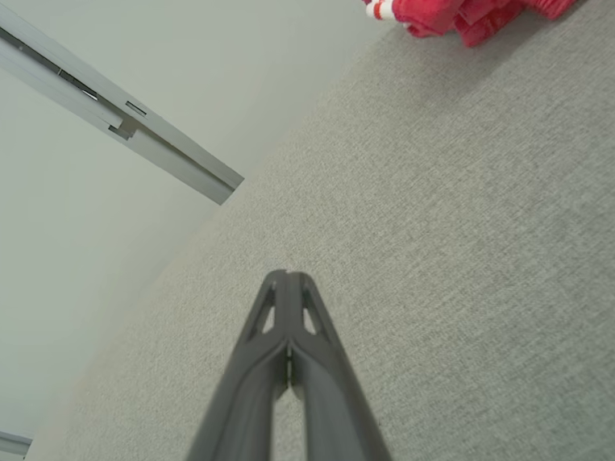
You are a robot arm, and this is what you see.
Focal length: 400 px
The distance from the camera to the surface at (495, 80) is 9 in.
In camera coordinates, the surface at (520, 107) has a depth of 8 in.
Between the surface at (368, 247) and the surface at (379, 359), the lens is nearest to the surface at (379, 359).
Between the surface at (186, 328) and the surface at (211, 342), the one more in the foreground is the surface at (211, 342).
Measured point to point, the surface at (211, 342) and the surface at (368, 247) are 6 in apart.
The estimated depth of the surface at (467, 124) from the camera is 8 in.
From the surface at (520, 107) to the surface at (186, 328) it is 11 in.
